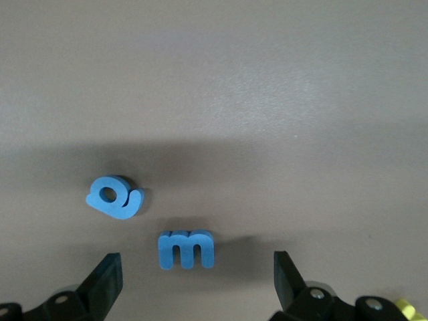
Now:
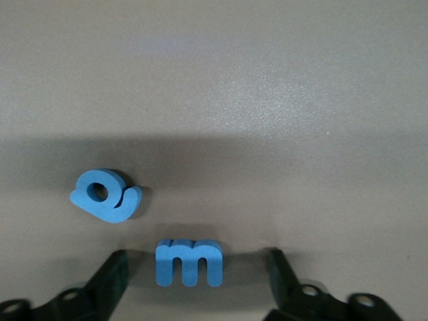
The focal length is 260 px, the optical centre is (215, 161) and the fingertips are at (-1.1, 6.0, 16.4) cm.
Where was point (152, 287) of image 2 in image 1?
[156, 270]
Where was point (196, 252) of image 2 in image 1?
[191, 240]
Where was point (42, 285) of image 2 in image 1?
[65, 270]
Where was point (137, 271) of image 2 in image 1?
[143, 257]
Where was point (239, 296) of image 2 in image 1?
[230, 275]
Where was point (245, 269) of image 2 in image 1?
[234, 252]
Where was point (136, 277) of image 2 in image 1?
[143, 262]
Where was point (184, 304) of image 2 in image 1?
[184, 284]
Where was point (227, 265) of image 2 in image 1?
[218, 250]
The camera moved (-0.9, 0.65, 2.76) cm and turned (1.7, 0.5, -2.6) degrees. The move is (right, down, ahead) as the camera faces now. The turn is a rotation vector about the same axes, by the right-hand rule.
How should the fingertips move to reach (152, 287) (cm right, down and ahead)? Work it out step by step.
Match in image 1: (156, 270)
Lens distortion: small
Without the rotation = (156, 270) rotated by (-1.7, -0.5, 2.6) degrees = (148, 277)
Parallax in y = 277 - 287 = -10 px
Pixels from centre = 277 - 161 = 116 px
Depth = (focal length * move down - pixels from centre * move ahead) / parallax = (260 * 0.65 - 116 * 2.76) / (-10) = (169 - 320.16) / (-10) = -151.16 / (-10) = 15.1 cm
Right of the camera = (x - centre x) * depth / focal length = (152 - 215) * 15.1 / 260 = -3.7 cm
Down from the camera = (y - centre y) * depth / focal length = (287 - 161) * 15.1 / 260 = 7.3 cm
Offset = (right, down, depth) - fingertips = (-3.7, 7.3, 15.1) - (-1.1, 6.0, 16.4) = (-2.6, 1.3, -1.3) cm
Between the fingers? maybe
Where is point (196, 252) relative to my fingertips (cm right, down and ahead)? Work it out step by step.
Match in image 1: (191, 240)
Lens distortion: small
Without the rotation = (191, 240) rotated by (-1.7, -0.5, 2.6) degrees = (185, 247)
Parallax in x = 185 - 196 = -11 px
Pixels from centre = 185 - 215 = -30 px
Depth = (focal length * move right - pixels from centre * move ahead) / parallax = (260 * (-0.9) - (-30) * 2.76) / (-11) = (-234 - (-82.8)) / (-11) = -151.2 / (-11) = 13.7 cm
Right of the camera = (x - centre x) * depth / focal length = (196 - 215) * 13.7 / 260 = -1.0 cm
Down from the camera = (y - centre y) * depth / focal length = (252 - 161) * 13.7 / 260 = 4.8 cm
Offset = (right, down, depth) - fingertips = (-1.0, 4.8, 13.7) - (-1.1, 6.0, 16.4) = (0.1, -1.2, -2.7) cm
Between the fingers? maybe
